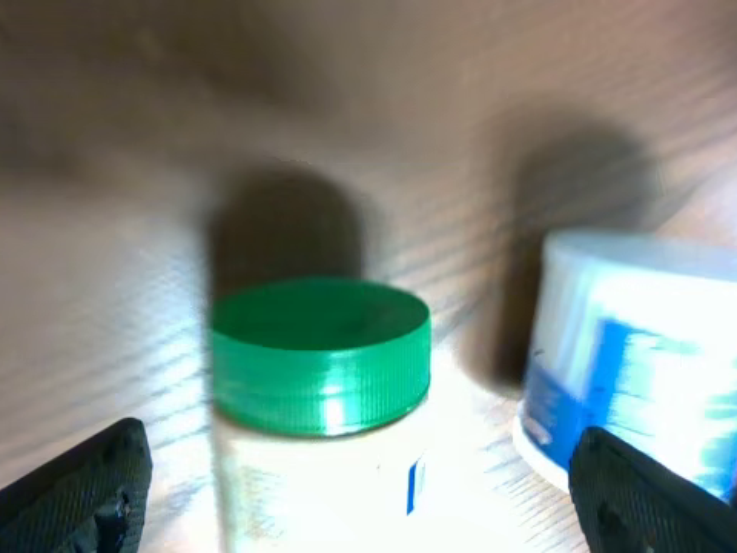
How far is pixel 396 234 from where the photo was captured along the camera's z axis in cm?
18.6

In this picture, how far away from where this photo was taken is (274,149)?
16.5 cm

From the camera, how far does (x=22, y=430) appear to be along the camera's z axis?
16.5 cm

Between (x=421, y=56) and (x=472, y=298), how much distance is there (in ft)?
0.309

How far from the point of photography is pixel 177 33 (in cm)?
14.8

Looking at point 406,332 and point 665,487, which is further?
point 406,332

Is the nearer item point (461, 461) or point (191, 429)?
point (191, 429)

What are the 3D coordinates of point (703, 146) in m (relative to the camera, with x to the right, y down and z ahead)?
(0.147, -0.057, 0.218)

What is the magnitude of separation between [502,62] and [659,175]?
3.59 inches

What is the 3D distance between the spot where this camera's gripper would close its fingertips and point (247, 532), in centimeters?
6.5

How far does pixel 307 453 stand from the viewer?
0.413 feet

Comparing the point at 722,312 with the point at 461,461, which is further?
the point at 461,461

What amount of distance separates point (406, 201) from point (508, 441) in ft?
0.410

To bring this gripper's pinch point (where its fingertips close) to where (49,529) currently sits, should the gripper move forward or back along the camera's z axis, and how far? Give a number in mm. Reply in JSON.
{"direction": "back", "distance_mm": 27}

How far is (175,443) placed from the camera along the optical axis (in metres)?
0.183

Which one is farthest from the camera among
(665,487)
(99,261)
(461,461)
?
(461,461)

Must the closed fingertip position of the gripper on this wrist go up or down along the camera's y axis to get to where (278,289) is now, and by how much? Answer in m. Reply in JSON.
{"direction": "up", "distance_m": 0.030}

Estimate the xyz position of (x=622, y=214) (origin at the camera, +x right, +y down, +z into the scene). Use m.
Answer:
(0.110, -0.027, 0.215)

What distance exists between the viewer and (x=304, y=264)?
17.9cm

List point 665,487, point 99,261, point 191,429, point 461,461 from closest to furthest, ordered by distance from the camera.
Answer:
point 665,487 < point 99,261 < point 191,429 < point 461,461

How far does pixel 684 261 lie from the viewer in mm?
172

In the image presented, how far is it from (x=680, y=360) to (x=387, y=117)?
0.122 m

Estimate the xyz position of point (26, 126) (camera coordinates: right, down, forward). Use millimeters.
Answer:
(-100, -44, 143)

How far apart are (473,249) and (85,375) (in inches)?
5.81

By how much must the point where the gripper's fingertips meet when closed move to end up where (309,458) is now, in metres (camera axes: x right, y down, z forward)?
(-0.013, 0.012, 0.031)

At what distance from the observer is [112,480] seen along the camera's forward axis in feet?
0.275

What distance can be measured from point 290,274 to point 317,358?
62mm
